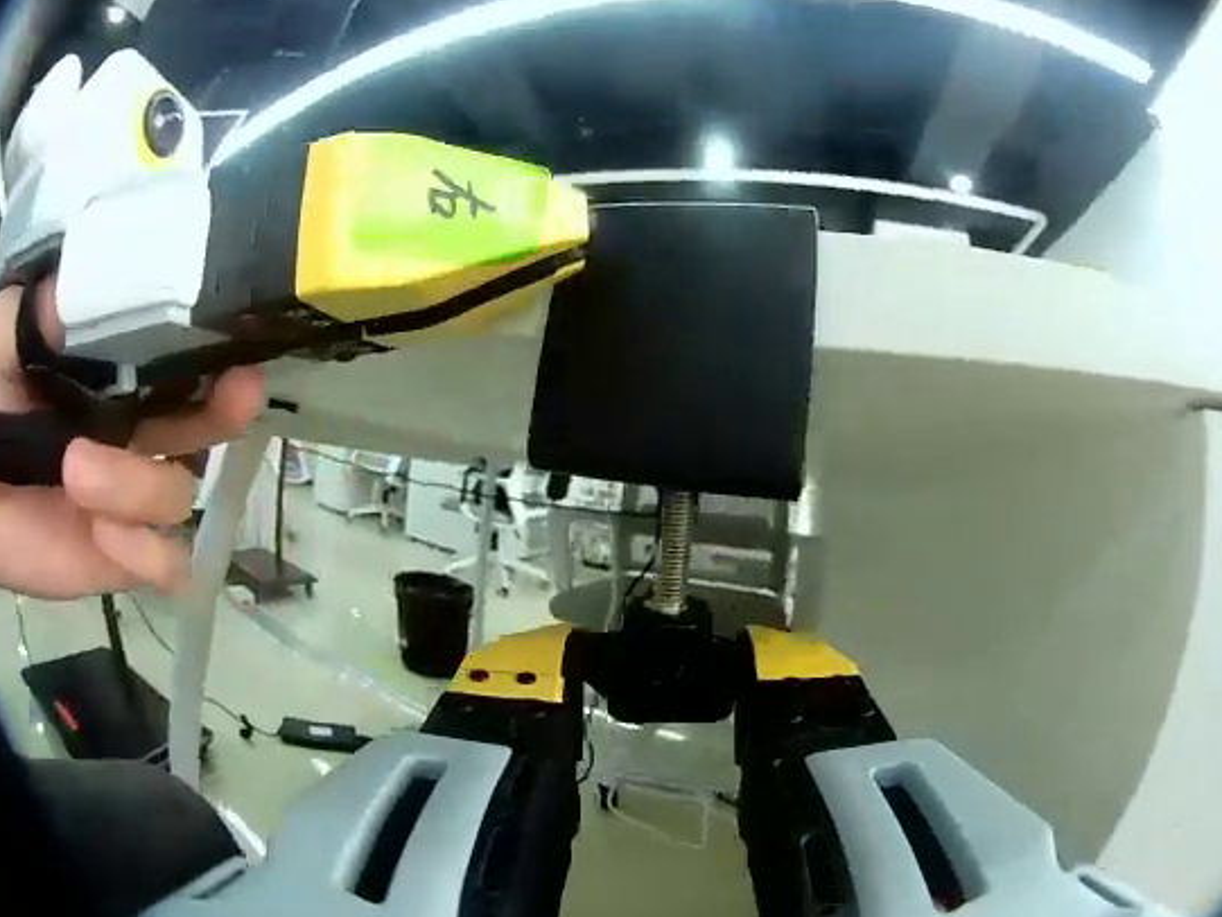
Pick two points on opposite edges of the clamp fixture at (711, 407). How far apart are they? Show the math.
True size ≈ 4.7 cm
Edge pixels: (533, 392), (808, 416)
Size in the image = √((808 − 533)² + (416 − 392)²) = 276 px
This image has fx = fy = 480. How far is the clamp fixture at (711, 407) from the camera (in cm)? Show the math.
Depth = focal length × true size / size in the image = 480 × 4.7 / 276 = 8.2 cm
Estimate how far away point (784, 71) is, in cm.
220.9
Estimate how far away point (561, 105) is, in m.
2.65
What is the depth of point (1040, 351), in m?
0.07
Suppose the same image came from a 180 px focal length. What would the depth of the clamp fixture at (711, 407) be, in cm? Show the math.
Depth = focal length × true size / size in the image = 180 × 4.7 / 276 = 3.1 cm
